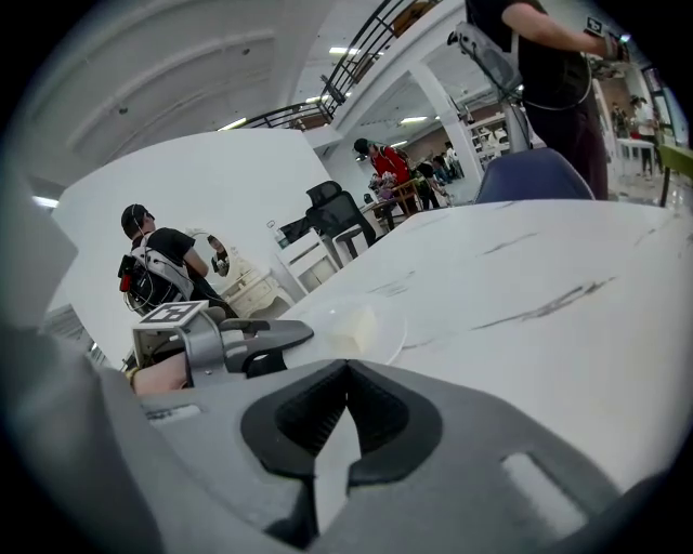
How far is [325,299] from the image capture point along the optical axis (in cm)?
34.0

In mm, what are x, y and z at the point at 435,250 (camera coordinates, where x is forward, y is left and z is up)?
(276, -162, 49)

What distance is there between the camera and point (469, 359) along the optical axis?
110 mm

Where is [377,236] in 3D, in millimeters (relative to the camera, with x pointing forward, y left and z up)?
(1651, -315, 421)

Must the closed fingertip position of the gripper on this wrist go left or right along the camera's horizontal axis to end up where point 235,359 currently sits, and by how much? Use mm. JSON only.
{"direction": "left", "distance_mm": 99}

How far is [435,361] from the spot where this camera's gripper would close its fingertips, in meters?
0.091

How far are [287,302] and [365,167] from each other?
4932 millimetres

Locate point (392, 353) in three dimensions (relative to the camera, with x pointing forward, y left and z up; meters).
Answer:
(0.153, -0.046, -0.077)

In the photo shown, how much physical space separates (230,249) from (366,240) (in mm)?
1355

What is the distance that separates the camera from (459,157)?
1.767 m

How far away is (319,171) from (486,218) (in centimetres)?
198.2

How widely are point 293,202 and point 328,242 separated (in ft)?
2.519

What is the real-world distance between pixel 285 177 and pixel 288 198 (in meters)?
0.251

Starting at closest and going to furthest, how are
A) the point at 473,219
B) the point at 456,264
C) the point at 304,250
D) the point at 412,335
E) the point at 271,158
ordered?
the point at 412,335 < the point at 456,264 < the point at 473,219 < the point at 304,250 < the point at 271,158

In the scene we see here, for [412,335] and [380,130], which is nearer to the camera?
[412,335]

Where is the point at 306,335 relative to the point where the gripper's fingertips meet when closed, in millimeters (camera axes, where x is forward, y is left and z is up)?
(87, 43, -20)

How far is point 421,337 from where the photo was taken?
6.15 inches

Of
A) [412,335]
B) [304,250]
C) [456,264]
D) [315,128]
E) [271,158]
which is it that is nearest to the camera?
[412,335]

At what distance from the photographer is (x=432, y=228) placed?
0.359 m

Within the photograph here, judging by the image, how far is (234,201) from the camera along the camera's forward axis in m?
1.406

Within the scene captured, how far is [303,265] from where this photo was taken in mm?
1191

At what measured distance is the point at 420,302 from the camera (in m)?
0.197

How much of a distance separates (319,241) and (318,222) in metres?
0.181

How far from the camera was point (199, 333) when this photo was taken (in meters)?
0.102

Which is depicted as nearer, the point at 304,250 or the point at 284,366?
the point at 284,366

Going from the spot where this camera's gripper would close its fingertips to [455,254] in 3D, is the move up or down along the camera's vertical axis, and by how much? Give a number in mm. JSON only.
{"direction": "up", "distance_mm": 89}

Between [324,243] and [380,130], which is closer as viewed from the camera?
[324,243]
